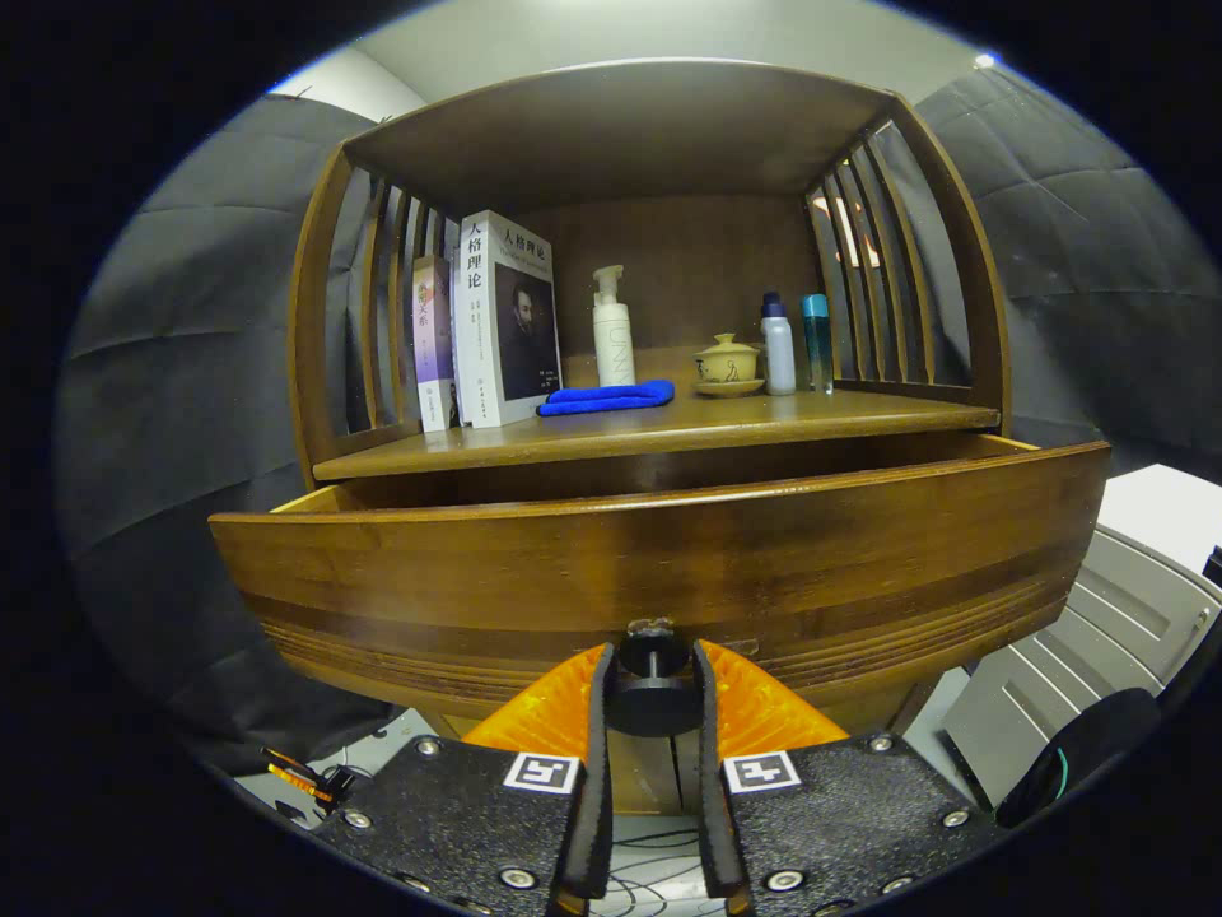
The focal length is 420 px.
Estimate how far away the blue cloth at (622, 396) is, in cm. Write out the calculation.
Real size ≈ 14.2 cm
Endpoints: (542, 404), (674, 391)
Size in the image = sqrt((674 - 542)^2 + (404 - 391)^2) = 133 px
Depth = focal length * real size / size in the image = 420 * 14.2 / 133 = 44.8 cm
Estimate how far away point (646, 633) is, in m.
0.146
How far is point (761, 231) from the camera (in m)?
0.502
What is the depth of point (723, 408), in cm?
35.4
